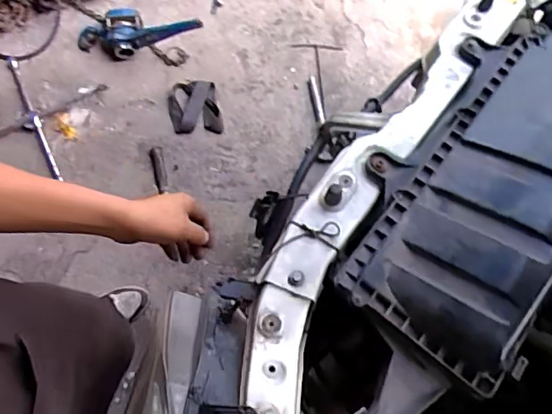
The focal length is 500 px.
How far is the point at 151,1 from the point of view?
1787 mm

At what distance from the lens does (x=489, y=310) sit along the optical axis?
547 mm

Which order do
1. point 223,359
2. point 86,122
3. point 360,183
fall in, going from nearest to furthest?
point 223,359 < point 360,183 < point 86,122

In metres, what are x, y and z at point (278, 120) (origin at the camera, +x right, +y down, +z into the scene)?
(0.008, -0.292, 1.702)

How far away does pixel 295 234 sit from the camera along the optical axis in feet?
2.14

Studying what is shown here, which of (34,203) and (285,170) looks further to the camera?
(285,170)

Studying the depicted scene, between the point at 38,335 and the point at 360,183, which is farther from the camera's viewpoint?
the point at 360,183

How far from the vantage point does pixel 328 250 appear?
647 mm

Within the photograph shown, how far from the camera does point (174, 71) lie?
1681mm

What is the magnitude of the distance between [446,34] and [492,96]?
6.39 inches

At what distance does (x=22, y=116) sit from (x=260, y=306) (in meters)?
1.31

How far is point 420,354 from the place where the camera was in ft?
1.87

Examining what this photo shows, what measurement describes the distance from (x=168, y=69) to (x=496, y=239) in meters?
1.36

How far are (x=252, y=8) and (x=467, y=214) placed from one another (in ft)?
4.83

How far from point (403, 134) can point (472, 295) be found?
25.3 cm

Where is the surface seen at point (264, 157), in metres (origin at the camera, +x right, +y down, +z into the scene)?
(-0.039, -0.162, 1.637)

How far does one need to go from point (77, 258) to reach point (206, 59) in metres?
0.81

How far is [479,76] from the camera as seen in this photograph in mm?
731

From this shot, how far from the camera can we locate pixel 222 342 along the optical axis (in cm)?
63.8

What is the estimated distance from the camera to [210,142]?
1626 mm

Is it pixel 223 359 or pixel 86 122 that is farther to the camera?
pixel 86 122

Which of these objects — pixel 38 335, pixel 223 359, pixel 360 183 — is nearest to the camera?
pixel 38 335

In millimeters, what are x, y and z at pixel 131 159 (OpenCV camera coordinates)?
(-463, -154, 1588)
